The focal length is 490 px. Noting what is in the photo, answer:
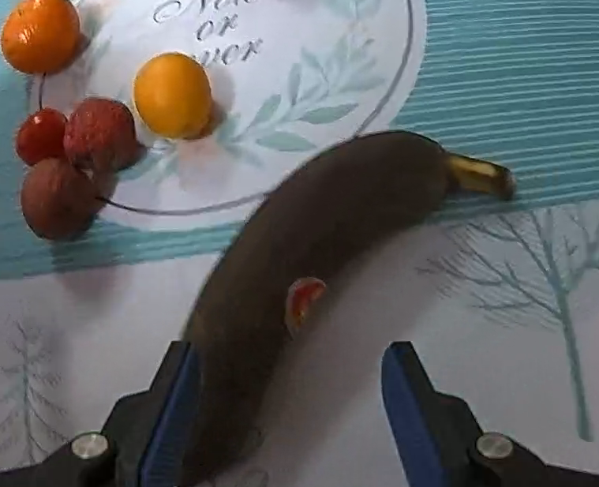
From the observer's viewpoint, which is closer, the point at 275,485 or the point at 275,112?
the point at 275,485

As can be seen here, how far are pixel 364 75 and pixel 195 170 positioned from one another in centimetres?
8.0

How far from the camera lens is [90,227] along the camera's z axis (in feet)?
0.630

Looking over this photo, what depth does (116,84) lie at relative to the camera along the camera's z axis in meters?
0.213

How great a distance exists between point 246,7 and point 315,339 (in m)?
0.158

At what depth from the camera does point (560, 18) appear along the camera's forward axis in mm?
182

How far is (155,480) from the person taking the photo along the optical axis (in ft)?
0.244

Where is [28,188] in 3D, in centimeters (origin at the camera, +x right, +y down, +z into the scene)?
(-11.0, -2.2, 17.3)

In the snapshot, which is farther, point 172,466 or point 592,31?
point 592,31

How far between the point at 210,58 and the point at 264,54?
0.026m

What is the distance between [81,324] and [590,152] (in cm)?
21.6

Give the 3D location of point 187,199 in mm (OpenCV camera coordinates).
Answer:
(-44, -17, 187)

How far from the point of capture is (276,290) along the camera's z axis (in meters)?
0.142

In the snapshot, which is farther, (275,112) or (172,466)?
(275,112)

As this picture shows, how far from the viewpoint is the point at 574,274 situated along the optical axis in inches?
6.00

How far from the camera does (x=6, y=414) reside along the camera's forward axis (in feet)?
0.573

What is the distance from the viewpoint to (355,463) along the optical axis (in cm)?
14.8

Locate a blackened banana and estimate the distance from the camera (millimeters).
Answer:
(288, 268), 143 millimeters
